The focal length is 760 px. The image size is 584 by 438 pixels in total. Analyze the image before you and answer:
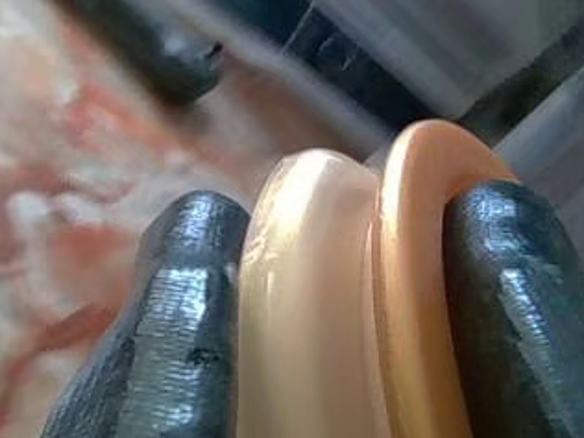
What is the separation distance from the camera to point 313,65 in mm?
978

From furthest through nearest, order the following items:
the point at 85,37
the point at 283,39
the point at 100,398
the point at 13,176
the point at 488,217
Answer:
the point at 283,39
the point at 85,37
the point at 13,176
the point at 488,217
the point at 100,398

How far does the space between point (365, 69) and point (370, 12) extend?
0.077 m

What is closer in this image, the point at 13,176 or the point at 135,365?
the point at 135,365

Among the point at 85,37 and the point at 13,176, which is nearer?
the point at 13,176

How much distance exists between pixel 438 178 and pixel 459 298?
23 mm

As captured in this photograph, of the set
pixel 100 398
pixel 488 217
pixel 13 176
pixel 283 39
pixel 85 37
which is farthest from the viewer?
pixel 283 39

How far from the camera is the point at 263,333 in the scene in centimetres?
7.3

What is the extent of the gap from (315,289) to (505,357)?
19 mm

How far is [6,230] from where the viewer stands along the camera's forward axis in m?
0.300

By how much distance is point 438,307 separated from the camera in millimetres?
77

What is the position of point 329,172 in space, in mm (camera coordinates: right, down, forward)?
(5, -6, 92)

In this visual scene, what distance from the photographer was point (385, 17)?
0.999m

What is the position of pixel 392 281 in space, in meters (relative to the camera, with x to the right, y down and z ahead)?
(0.010, 0.006, 0.075)

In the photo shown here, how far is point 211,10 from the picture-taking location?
914 millimetres

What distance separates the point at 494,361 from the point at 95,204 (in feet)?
1.061

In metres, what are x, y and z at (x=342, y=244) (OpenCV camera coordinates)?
(0.005, 0.003, 0.079)

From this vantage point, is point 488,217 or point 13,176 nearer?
point 488,217

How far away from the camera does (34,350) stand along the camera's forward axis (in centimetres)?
26.1

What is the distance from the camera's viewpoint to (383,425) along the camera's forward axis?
0.231 ft

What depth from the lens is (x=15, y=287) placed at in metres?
0.279

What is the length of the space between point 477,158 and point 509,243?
0.034 meters

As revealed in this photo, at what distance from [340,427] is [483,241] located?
1.02 inches
